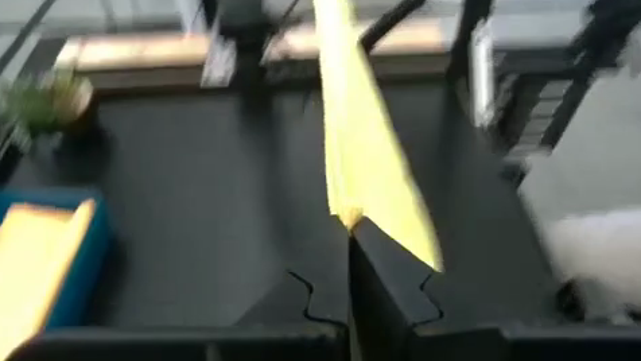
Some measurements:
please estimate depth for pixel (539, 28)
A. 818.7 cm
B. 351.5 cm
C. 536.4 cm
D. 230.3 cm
D
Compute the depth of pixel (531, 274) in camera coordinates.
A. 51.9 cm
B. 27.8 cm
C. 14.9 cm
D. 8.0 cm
A
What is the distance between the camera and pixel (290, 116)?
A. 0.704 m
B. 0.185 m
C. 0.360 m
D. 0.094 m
A
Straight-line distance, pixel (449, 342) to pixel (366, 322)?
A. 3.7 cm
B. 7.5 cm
A
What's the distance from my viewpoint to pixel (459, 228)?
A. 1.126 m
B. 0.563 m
B
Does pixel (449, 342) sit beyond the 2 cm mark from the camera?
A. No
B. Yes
B
